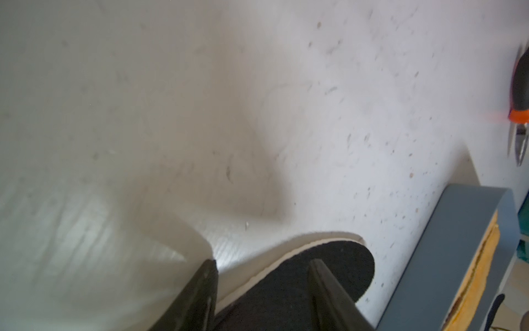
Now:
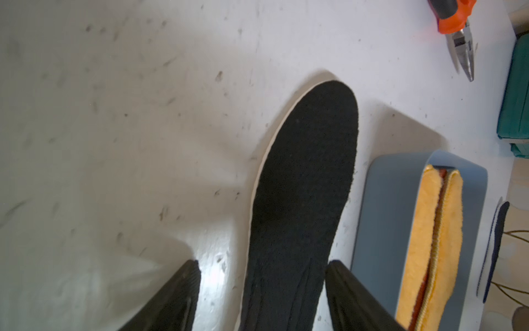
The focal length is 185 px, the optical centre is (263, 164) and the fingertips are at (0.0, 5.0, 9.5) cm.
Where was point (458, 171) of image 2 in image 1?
[498, 228]
